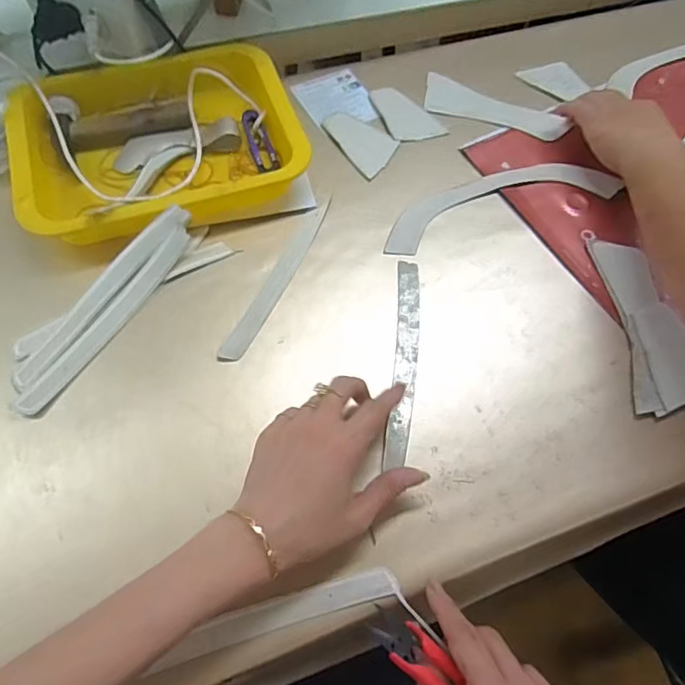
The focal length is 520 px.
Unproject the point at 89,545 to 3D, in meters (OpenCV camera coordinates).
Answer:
(-0.175, 0.141, 0.360)

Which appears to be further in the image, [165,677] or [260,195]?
[260,195]

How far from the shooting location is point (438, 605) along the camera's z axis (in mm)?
325

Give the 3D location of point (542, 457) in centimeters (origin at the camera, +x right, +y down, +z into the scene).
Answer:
(15.1, 8.7, 39.2)

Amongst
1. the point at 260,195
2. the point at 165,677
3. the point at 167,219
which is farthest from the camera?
the point at 260,195

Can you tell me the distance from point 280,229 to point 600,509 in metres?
0.349

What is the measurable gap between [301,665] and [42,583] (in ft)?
0.591

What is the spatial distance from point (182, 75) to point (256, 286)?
0.257 metres

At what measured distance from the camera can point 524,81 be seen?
583 mm

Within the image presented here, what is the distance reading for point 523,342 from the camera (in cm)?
43.6

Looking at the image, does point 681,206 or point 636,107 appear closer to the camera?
point 681,206

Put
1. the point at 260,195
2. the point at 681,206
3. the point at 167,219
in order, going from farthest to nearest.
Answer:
the point at 260,195
the point at 167,219
the point at 681,206

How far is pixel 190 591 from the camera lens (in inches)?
11.41

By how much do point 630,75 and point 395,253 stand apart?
37.3 cm

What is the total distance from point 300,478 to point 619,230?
0.399 m

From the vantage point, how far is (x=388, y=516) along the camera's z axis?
14.65 inches

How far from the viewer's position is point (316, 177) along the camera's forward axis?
19.97 inches

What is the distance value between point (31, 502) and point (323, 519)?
0.701ft

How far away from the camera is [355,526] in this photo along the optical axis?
336mm

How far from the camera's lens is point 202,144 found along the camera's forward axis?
0.502 meters

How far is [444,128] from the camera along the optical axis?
1.787 feet

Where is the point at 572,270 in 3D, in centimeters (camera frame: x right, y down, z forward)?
(20.8, -6.5, 47.2)

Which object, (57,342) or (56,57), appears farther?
(56,57)
